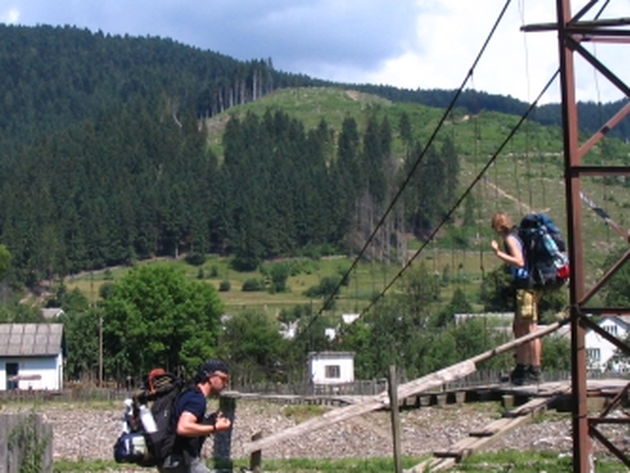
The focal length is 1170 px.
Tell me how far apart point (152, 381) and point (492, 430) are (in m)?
3.59

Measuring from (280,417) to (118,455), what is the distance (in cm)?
4709

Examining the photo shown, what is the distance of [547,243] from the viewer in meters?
13.3

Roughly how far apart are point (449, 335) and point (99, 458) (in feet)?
120

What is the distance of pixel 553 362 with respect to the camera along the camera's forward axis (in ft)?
253

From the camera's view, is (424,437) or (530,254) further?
(424,437)

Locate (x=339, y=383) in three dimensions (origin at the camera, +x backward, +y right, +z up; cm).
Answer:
(-7303, 151, -912)

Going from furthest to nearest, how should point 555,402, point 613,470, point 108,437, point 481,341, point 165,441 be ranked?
1. point 481,341
2. point 108,437
3. point 613,470
4. point 555,402
5. point 165,441

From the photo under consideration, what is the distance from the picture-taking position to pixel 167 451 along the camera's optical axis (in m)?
10.6

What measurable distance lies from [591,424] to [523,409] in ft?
2.50

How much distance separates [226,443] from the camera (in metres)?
13.4

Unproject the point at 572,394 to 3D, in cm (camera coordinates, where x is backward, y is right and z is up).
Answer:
(-1264, 272, -168)

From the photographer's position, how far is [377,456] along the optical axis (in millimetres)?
47540

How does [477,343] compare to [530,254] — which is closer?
[530,254]

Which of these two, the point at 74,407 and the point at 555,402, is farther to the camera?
the point at 74,407

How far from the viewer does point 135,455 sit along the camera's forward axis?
10598 millimetres

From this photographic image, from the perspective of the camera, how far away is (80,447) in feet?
166

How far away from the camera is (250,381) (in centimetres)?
7954

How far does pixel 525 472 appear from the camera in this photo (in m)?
41.9

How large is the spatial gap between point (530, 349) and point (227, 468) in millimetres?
3769

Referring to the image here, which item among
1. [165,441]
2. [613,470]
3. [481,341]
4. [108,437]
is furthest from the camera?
[481,341]

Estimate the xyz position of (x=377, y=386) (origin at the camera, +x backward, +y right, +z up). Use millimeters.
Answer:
(-59453, 3129, -7597)

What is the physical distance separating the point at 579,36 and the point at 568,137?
116 cm
